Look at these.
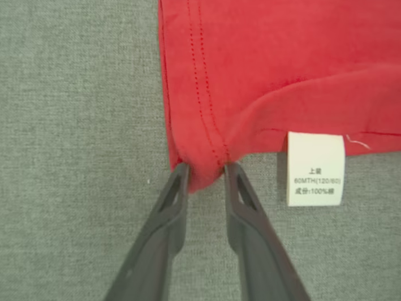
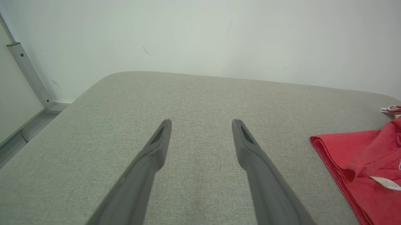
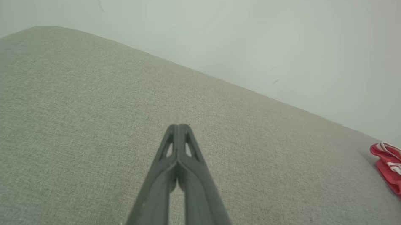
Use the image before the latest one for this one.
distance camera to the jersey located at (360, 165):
8.1 inches
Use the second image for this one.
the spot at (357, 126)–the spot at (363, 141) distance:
3.3 inches
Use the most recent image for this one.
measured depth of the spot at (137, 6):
21.2 inches
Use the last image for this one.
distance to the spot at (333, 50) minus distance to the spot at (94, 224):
19.0 inches
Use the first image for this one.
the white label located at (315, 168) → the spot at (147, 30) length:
3.8 inches
